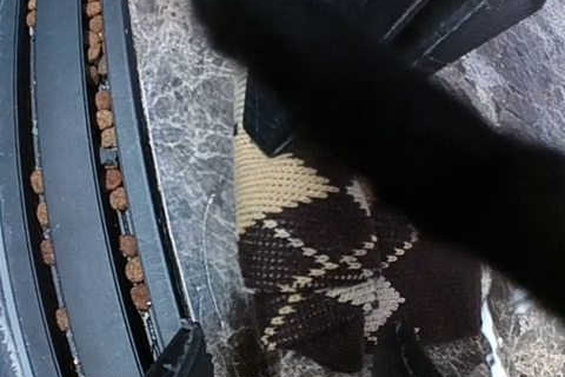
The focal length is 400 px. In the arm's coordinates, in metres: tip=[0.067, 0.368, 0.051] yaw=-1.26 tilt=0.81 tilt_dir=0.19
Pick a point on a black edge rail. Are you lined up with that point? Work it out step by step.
Black edge rail: pixel (111, 362)
Spot straight below the gripper: (288, 341)
Offset right in the picture ≈ -0.053 m
Offset up in the picture ≈ -0.014 m
Picture right, in the arm's axes = (cos(yaw), sin(yaw)) = (cos(-1.26), sin(-1.26)) = (0.306, -0.952)
Picture up, in the arm's axes = (-sin(yaw), cos(yaw)) = (0.952, 0.306)
Move = offset right × picture right + offset up × picture up = -0.053 × (0.306, -0.952) + (-0.014) × (0.952, 0.306) = (-0.030, 0.046) m
Goal = tip + move = (0.067, 0.368) + (-0.030, 0.046) = (0.037, 0.414) m
Distance to move = √((-0.030)² + 0.046²) = 0.055 m
Lined up (within 0.02 m)? 0.055 ≥ 0.02, so no
